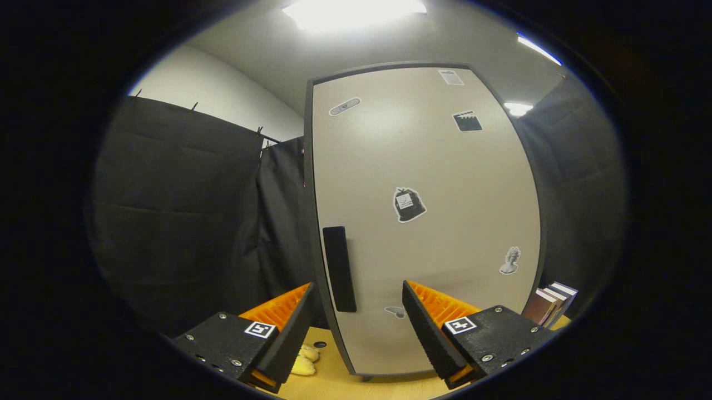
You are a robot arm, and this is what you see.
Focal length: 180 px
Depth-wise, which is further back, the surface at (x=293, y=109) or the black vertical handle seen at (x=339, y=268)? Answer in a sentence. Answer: For the surface at (x=293, y=109) versus the black vertical handle seen at (x=339, y=268), the deeper object is the surface at (x=293, y=109).
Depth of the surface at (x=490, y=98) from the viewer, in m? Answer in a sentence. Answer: The camera sees the surface at (x=490, y=98) at a depth of 0.203 m.
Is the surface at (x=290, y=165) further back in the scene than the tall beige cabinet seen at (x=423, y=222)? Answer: yep
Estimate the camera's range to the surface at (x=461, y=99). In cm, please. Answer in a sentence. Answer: The surface at (x=461, y=99) sits 21.6 cm from the camera.
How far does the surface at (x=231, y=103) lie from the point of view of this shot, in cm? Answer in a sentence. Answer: In this image, the depth of the surface at (x=231, y=103) is roughly 116.2 cm.
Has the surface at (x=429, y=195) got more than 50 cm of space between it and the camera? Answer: nope
